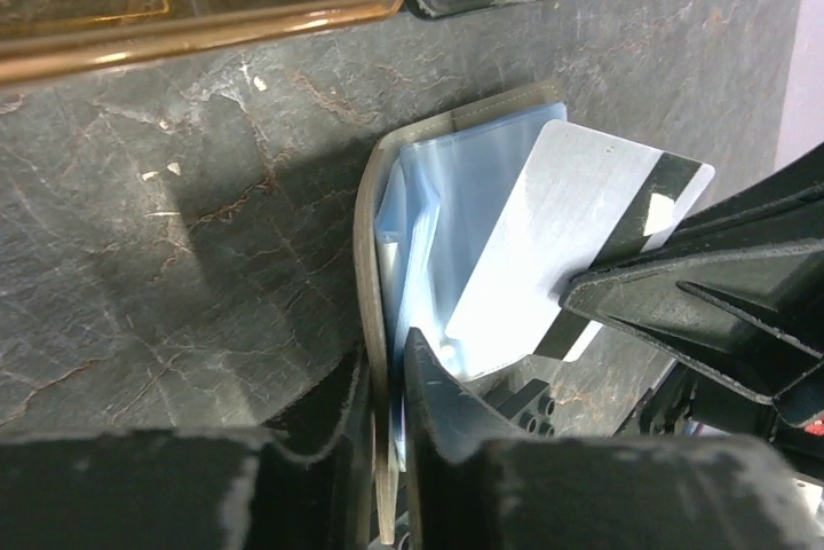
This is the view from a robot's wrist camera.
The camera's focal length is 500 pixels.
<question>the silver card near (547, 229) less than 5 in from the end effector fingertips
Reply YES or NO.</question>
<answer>YES.</answer>
